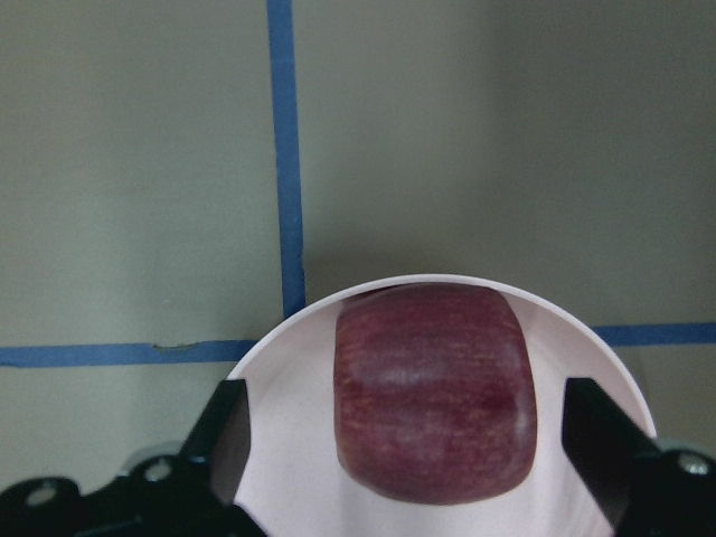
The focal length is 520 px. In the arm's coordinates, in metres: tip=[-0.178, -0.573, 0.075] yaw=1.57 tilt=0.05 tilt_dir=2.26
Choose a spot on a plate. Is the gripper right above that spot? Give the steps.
Plate: at (297, 491)
Where the gripper would land: (404, 393)
Gap right in the image ≈ -0.044 m
Gap up in the image ≈ -0.076 m
Image right, in the arm's axes = (cos(yaw), sin(yaw)) = (cos(1.57), sin(1.57)) = (0.001, 1.000)
Image up, in the arm's axes = (-sin(yaw), cos(yaw)) = (-1.000, 0.001)
Move = gap right · image right + gap up · image up = -0.044 · (0.001, 1.000) + (-0.076) · (-1.000, 0.001) = (0.076, -0.044) m
Target = tip + move = (-0.178, -0.573) + (0.076, -0.044) = (-0.102, -0.617) m
Distance to move = √(0.076² + (-0.044)²) = 0.088 m
Lined up (within 0.02 m)? 0.088 ≥ 0.02, so no
